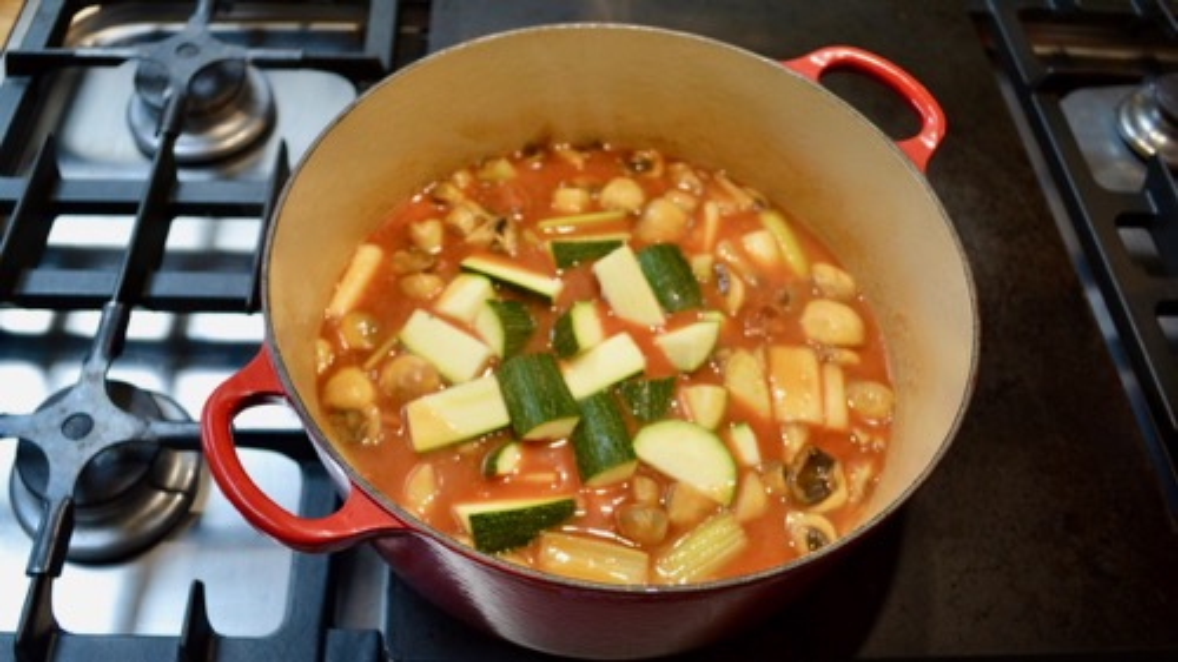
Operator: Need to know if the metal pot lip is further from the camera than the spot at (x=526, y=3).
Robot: No
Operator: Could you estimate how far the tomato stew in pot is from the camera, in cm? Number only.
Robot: 70.2
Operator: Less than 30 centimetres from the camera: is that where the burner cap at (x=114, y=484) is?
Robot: No
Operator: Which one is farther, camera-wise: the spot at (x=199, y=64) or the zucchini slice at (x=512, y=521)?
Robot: spot at (x=199, y=64)
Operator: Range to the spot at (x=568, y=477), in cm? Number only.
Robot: 67.2
